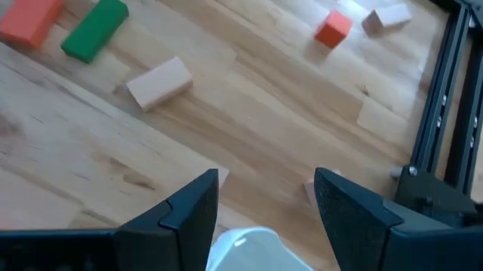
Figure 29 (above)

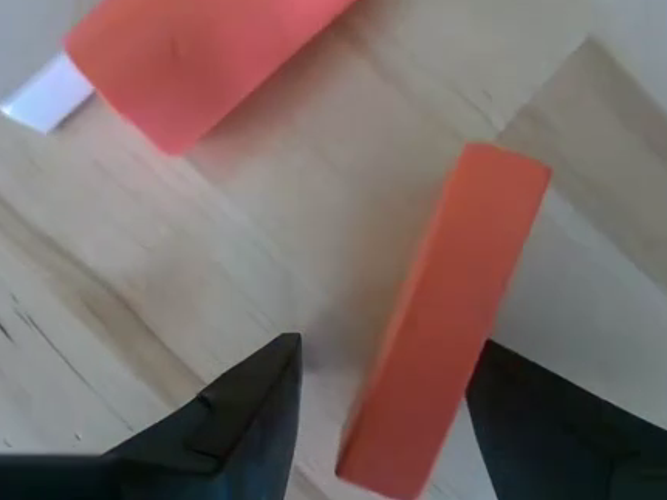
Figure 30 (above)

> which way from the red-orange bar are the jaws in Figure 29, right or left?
right
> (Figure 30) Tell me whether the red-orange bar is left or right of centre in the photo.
right
